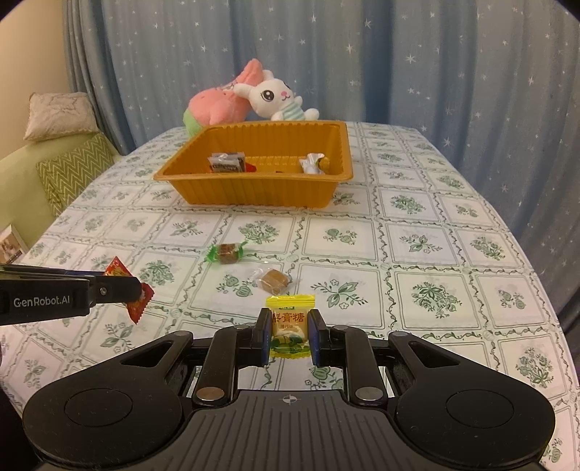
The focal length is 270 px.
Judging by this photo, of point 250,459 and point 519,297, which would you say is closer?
point 250,459

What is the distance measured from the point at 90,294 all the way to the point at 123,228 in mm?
288

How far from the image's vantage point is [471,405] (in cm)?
4.5

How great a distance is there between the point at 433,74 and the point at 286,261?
2.395 ft

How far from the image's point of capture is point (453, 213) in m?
0.351

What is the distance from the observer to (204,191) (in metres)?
0.366

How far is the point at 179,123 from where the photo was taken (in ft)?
3.392

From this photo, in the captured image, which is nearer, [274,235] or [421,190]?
[274,235]

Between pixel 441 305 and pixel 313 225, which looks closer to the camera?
pixel 441 305

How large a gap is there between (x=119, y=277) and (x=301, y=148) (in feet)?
1.337

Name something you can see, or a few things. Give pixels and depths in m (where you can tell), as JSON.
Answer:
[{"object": "green-wrapped candy", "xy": [227, 253], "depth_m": 0.287}, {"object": "orange tray", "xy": [254, 190], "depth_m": 0.355}, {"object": "yellow candy packet", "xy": [290, 326], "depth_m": 0.133}, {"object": "clear-wrapped brown candy", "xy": [273, 280]}]

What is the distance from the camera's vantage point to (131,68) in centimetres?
93.2

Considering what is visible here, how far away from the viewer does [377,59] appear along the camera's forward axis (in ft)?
2.065

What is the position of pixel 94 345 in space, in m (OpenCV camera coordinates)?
(-0.198, 0.096, 0.211)

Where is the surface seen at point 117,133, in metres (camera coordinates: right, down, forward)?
(-0.943, -0.647, 1.170)

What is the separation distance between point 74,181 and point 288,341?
4.385 ft

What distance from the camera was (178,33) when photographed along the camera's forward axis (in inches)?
29.11

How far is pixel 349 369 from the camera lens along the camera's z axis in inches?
2.67
